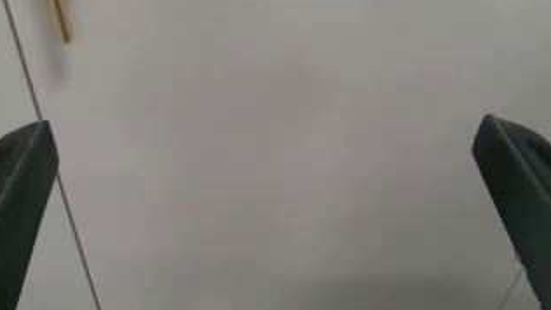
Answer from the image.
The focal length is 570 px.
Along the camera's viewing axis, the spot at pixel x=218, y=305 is 22.3 inches out.
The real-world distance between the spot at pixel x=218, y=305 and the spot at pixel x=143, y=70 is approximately 11.5 inches.
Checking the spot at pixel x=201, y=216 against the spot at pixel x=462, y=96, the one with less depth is the spot at pixel x=462, y=96.
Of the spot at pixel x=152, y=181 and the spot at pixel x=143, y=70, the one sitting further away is the spot at pixel x=152, y=181.
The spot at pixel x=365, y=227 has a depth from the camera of 19.1 inches.
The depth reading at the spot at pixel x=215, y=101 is 15.0 inches.
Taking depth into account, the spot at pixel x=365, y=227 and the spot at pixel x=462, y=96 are 5.8 inches apart.
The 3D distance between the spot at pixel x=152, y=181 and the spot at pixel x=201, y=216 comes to 2.2 inches.
